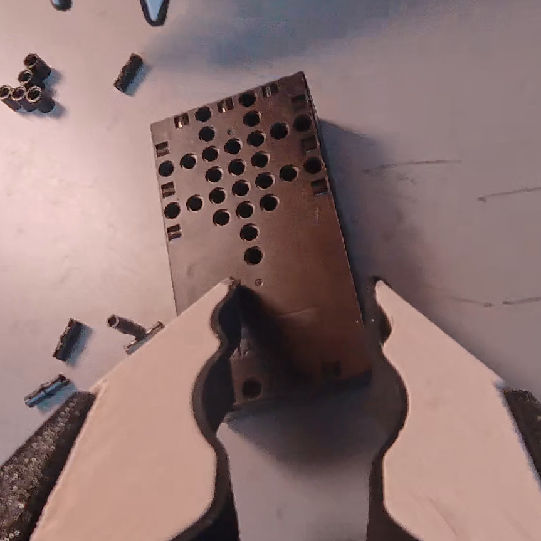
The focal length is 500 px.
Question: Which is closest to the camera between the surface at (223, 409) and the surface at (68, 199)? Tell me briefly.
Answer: The surface at (223, 409) sits closer.

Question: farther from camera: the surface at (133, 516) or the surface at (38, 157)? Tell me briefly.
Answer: Probably the surface at (38, 157).

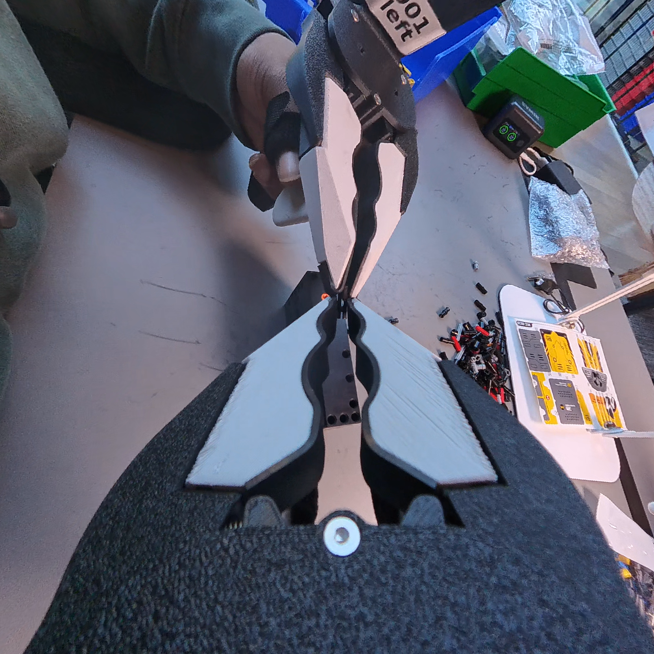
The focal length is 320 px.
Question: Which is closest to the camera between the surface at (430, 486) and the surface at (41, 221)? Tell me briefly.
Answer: The surface at (430, 486) sits closer.

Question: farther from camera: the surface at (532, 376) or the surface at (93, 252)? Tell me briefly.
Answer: Probably the surface at (532, 376).

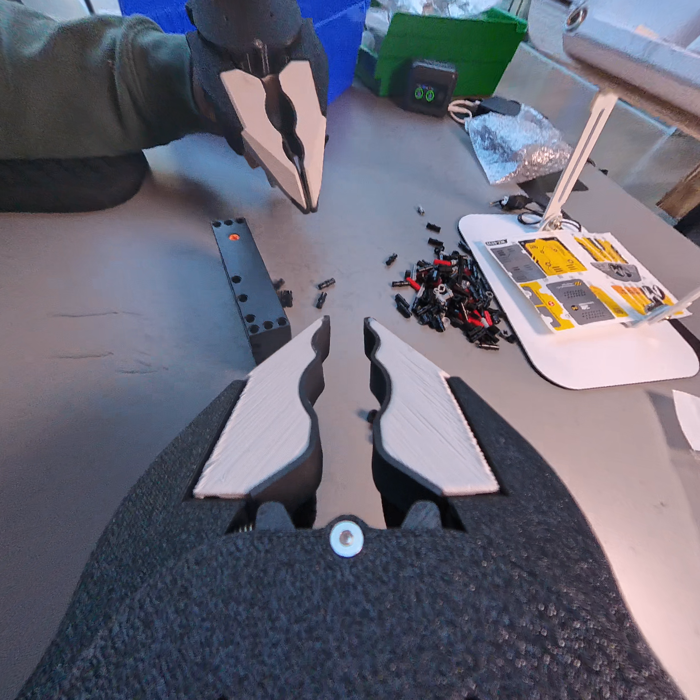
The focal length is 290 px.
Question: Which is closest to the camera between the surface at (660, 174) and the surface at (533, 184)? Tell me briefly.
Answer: The surface at (533, 184) sits closer.

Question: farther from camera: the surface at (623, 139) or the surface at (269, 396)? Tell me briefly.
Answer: Probably the surface at (623, 139).

